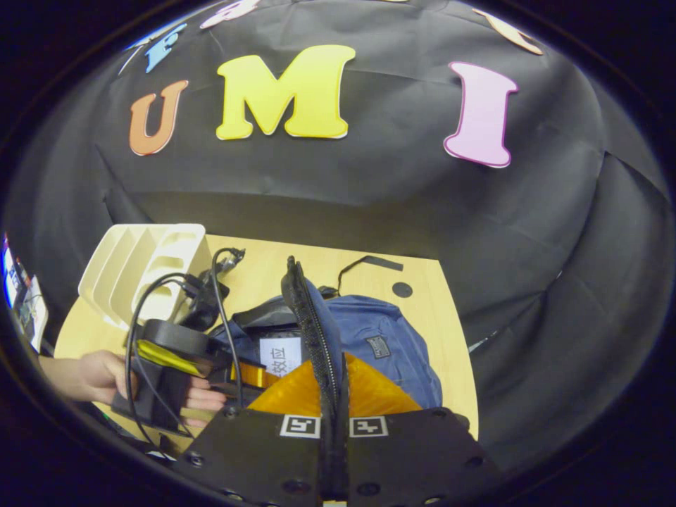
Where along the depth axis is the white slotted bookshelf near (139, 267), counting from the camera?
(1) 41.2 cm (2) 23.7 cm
(1) 41.2 cm

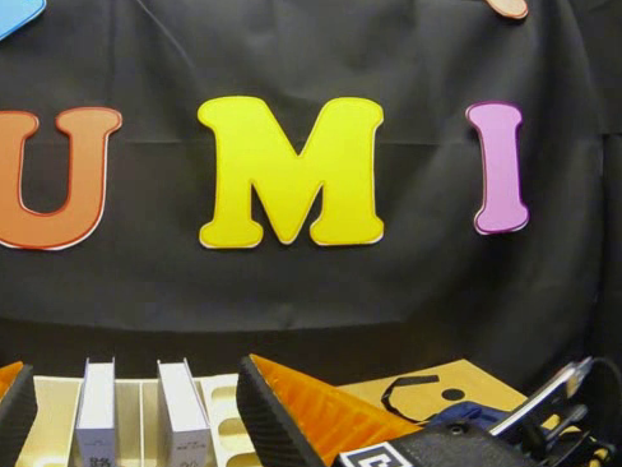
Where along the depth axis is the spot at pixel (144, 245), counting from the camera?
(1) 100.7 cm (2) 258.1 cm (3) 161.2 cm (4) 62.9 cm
(4) 62.9 cm

